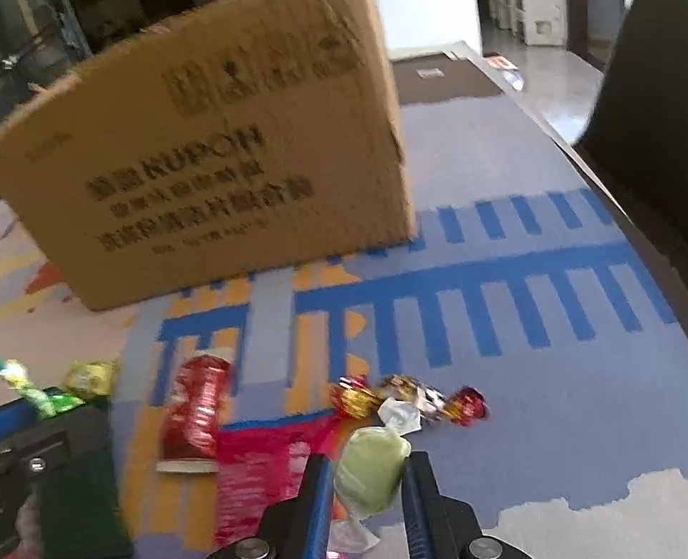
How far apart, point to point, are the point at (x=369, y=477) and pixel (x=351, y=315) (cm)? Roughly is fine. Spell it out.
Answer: twelve centimetres
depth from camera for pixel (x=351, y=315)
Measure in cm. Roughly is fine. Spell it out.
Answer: twenty-two centimetres
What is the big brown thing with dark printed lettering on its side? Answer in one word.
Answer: Box
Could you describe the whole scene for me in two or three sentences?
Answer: A gripper holds a pale green wrapped candy above a surface with a blue, grey and orange pattern. Nearby are a small red can-shaped item, a bright pink packet and several shiny wrapped candies, with a large cardboard box behind them. A floor and some blurry furnishings can be seen in the background.
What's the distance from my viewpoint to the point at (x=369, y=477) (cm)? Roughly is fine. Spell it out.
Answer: eleven centimetres
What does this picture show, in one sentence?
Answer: It shows a gripper pinching a wrapped candy over a patterned surface scattered with other sweets and packets, in front of a cardboard box.
